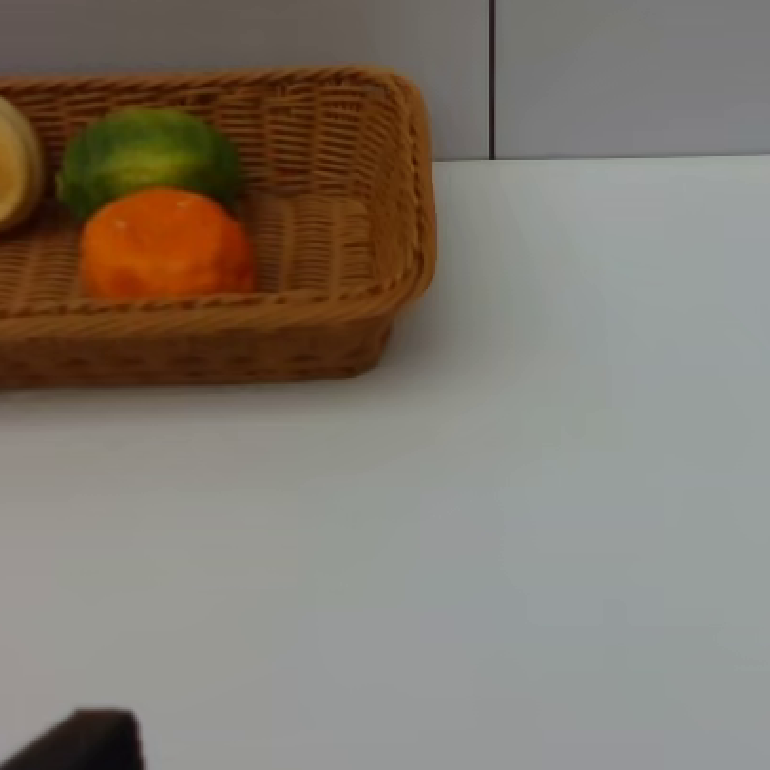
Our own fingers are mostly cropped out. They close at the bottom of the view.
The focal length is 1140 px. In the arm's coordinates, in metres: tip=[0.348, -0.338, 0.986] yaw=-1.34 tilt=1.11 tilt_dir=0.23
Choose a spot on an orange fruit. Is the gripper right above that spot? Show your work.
Orange fruit: pixel (164, 246)
Going straight down, the gripper lands: below the image
Offset right in the image ≈ -0.165 m
Offset up in the image ≈ 0.346 m
Image right, in the arm's axes = (cos(yaw), sin(yaw)) = (cos(-1.34), sin(-1.34)) = (0.229, -0.973)
Image up, in the arm's axes = (-sin(yaw), cos(yaw)) = (0.973, 0.229)
Move = offset right × image right + offset up × image up = -0.165 × (0.229, -0.973) + 0.346 × (0.973, 0.229) = (0.299, 0.240) m
Goal = tip + move = (0.348, -0.338) + (0.299, 0.240) = (0.647, -0.098) m
Length of the move = √(0.299² + 0.240²) = 0.383 m
Lined up (within 0.02 m)? 0.383 ≥ 0.02, so no
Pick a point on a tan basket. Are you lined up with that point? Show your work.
Tan basket: pixel (221, 333)
Going straight down, the gripper lands: below the image
Offset right in the image ≈ -0.134 m
Offset up in the image ≈ 0.300 m
Image right, in the arm's axes = (cos(yaw), sin(yaw)) = (cos(-1.34), sin(-1.34)) = (0.229, -0.973)
Image up, in the arm's axes = (-sin(yaw), cos(yaw)) = (0.973, 0.229)
Move = offset right × image right + offset up × image up = -0.134 × (0.229, -0.973) + 0.300 × (0.973, 0.229) = (0.261, 0.199) m
Goal = tip + move = (0.348, -0.338) + (0.261, 0.199) = (0.609, -0.139) m
Length of the move = √(0.261² + 0.199²) = 0.328 m
Lined up (within 0.02 m)? 0.328 ≥ 0.02, so no
